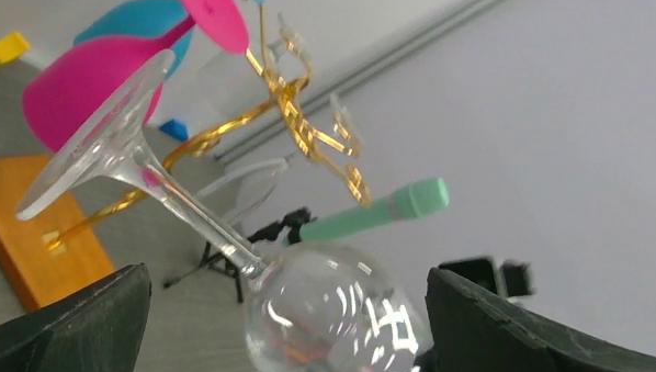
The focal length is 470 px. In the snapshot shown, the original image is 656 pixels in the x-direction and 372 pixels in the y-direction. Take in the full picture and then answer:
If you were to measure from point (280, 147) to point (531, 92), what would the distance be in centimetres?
49.3

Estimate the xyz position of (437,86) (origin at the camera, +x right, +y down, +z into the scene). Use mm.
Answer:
(206, -189, 935)

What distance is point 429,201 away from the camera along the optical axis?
0.58 meters

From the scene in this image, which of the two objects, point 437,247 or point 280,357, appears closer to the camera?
point 280,357

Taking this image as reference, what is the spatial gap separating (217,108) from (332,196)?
11.20 inches

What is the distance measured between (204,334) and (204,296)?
0.224ft

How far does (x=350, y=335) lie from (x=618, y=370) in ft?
0.38

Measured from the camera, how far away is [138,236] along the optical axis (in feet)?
2.15

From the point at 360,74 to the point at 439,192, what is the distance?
45.9cm

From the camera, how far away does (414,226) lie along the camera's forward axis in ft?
2.89

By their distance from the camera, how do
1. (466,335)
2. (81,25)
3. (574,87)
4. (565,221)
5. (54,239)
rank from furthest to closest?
(574,87)
(565,221)
(81,25)
(54,239)
(466,335)

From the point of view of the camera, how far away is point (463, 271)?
0.34 meters

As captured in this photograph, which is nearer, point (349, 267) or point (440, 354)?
point (440, 354)

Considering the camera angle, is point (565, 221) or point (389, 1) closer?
point (565, 221)

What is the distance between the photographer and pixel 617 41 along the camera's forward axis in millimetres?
836

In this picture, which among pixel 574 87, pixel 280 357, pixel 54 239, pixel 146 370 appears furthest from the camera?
pixel 574 87

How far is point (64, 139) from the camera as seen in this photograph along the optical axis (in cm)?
35.4

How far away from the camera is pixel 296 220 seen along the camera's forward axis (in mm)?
681

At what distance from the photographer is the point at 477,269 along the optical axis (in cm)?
33.3

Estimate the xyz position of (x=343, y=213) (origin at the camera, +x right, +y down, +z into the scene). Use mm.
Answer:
(20, 38, 639)

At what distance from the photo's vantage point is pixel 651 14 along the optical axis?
828 millimetres

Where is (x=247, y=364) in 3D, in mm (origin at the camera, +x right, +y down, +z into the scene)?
(-131, 290, 742)

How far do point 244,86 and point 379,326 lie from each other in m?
0.77
